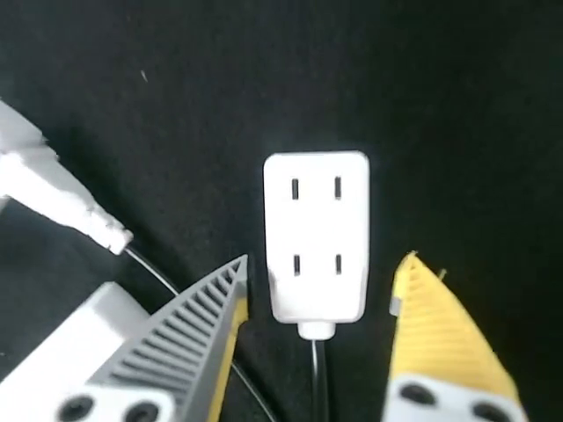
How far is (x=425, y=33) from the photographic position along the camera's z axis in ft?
0.435

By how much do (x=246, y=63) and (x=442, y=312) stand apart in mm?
96

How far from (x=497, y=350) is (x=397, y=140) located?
80 mm

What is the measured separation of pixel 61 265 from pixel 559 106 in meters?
0.177

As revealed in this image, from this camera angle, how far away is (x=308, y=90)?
0.439 ft

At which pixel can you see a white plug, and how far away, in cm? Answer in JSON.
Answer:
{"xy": [53, 194], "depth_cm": 11.7}

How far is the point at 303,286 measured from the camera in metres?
0.122

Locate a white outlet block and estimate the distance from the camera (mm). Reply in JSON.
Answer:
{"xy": [317, 232], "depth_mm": 121}

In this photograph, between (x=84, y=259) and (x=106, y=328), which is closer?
(x=106, y=328)

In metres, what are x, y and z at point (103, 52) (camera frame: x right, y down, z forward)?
(-0.056, -0.051, 0.133)

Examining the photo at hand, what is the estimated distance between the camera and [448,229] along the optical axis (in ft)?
0.447

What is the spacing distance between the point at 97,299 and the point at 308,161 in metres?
0.077

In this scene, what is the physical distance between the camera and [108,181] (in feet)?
0.443

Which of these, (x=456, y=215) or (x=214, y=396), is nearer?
(x=214, y=396)

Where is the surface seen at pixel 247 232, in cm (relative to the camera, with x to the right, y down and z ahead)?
(-0.8, 0.9, 13.6)

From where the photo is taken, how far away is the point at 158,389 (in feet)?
0.256

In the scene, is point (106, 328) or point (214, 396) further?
point (106, 328)

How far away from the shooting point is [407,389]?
0.248 feet

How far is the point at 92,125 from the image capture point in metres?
0.134
